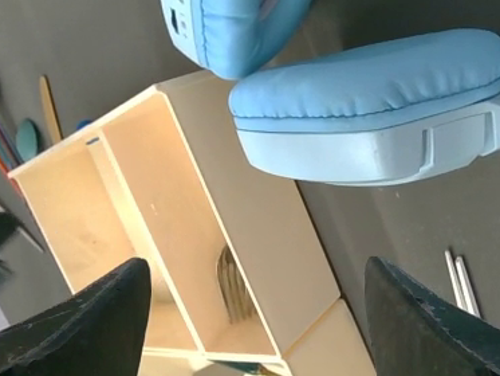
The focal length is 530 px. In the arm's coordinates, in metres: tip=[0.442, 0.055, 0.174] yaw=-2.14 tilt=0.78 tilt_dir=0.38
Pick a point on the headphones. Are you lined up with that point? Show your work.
Headphones: at (398, 110)
Going straight down, the gripper lands at: (367, 191)
Error right in the picture ≈ 0.007 m
Error up in the picture ≈ 0.032 m
Picture right, in the arm's axes = (cos(yaw), sin(yaw)) = (cos(-2.14), sin(-2.14)) = (-0.539, -0.842)
Picture up, in the arm's axes = (-sin(yaw), cos(yaw)) = (0.842, -0.539)
Move = error right × picture right + error up × picture up = 0.007 × (-0.539, -0.842) + 0.032 × (0.842, -0.539) = (0.023, -0.023) m
New position = tip + move = (0.442, 0.055) + (0.023, -0.023) = (0.465, 0.032) m
Distance to move = √(0.023² + (-0.023)²) = 0.033 m
Lined up (within 0.02 m)? 0.033 ≥ 0.02, so no
